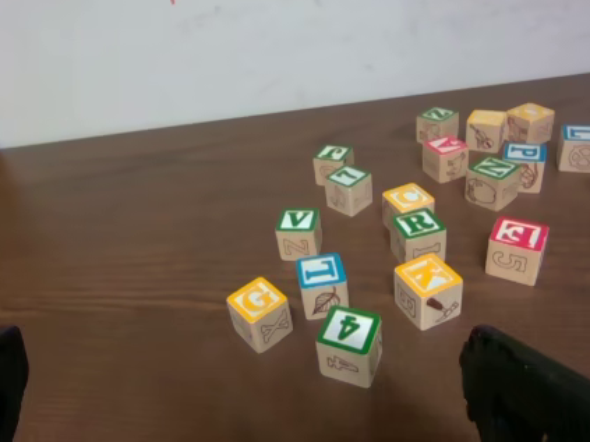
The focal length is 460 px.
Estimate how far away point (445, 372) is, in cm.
25.6
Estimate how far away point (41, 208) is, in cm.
52.4
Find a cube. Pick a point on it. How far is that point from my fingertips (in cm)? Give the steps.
Where the fingertips would meet: pixel (236, 351), depth ≈ 9.5 cm
Cube: pixel (427, 280), depth ≈ 27.6 cm
Forward = object depth - fingertip depth = 27.6 - 9.5 = 18.1 cm
Right of the fingertips ≈ 11.5 cm
Down from the fingertips ≈ 2.1 cm
Straight-line distance = sqrt(forward^2 + right^2 + down^2) = sqrt(18.1^2 + 11.5^2 + 2.1^2) = 21.5 cm
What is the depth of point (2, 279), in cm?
42.0
